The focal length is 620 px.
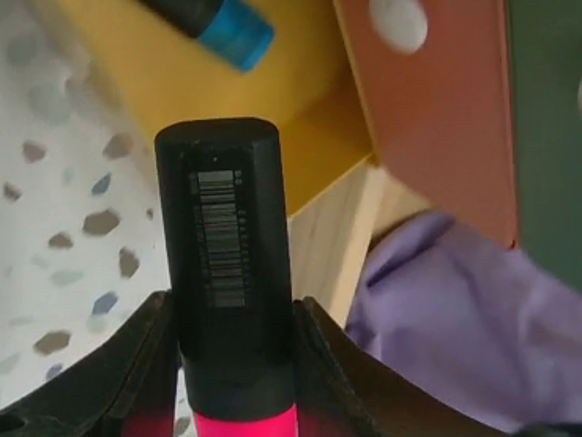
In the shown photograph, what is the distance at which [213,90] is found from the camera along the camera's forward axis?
0.964 ft

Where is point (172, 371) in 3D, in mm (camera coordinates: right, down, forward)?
(-20, 26, 106)

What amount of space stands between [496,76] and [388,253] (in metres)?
0.246

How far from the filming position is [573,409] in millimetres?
375

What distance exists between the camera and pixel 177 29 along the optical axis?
25.6cm

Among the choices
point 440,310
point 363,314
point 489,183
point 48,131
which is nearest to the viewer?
point 489,183

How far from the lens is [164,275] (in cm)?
33.6

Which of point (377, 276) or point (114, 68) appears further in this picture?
point (377, 276)

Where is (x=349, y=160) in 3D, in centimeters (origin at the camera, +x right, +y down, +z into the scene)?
(2.6, -2.7, 29.1)

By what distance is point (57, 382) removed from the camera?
0.085 metres

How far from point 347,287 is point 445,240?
4.30 inches

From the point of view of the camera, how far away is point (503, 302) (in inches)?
15.76

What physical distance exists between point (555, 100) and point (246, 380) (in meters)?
0.107

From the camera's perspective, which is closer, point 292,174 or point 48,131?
point 48,131

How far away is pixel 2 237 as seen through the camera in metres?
0.268

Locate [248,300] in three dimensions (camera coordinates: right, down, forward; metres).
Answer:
(-0.009, 0.017, 0.126)

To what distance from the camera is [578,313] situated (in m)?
0.394

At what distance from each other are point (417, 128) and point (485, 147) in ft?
0.106

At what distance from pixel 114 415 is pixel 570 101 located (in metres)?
0.139

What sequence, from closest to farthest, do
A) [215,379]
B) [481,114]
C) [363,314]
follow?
1. [215,379]
2. [481,114]
3. [363,314]

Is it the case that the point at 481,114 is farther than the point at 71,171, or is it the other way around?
the point at 71,171

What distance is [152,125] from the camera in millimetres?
283

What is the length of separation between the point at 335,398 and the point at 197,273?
0.162 feet
